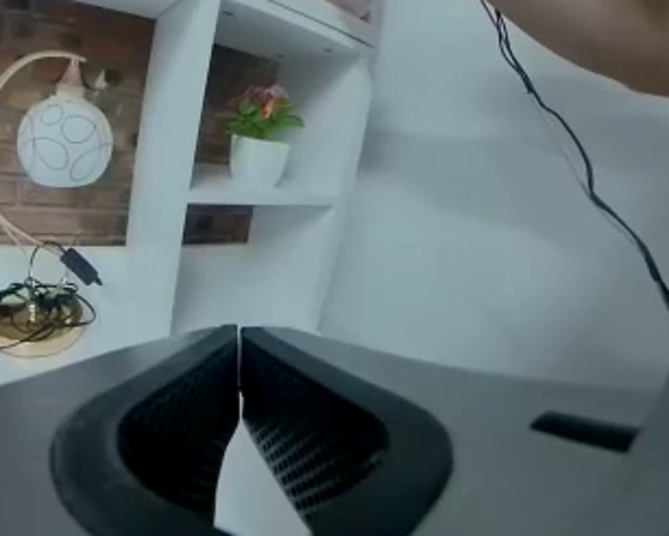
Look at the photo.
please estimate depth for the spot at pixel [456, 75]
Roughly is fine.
Approx. 0.56m.
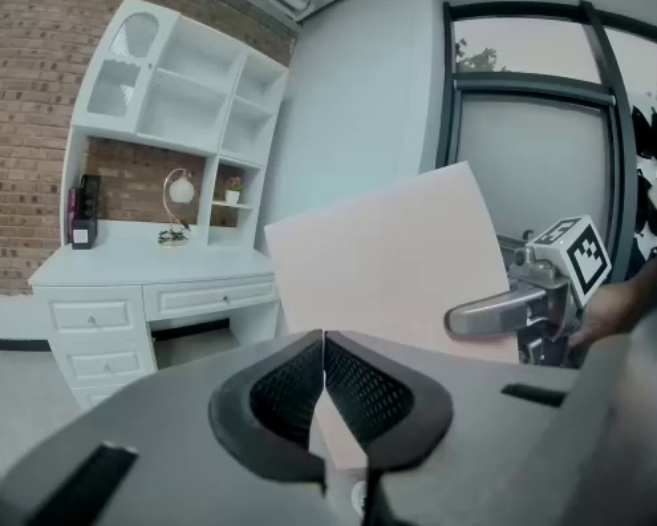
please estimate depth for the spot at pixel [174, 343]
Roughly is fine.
Approx. 1.15m.
